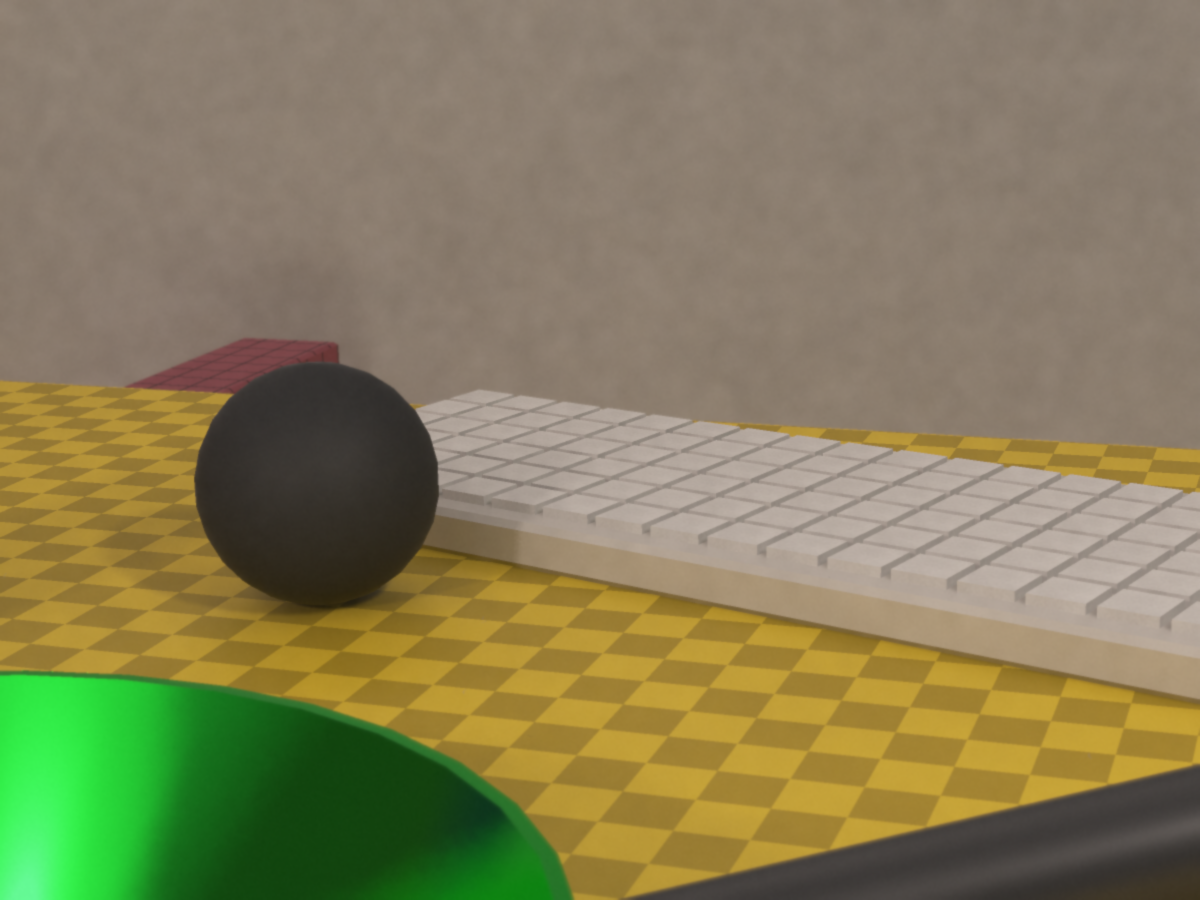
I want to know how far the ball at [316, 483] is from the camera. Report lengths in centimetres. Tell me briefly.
Estimated at 56.6 cm.

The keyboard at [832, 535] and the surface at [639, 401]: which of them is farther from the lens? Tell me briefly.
That would be the surface at [639, 401].

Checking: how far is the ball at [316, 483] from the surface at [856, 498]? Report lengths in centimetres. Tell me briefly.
Somewhere around 16.4 cm.

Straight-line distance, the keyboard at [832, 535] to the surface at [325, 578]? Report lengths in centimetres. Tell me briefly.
About 13.8 cm, straight-line.

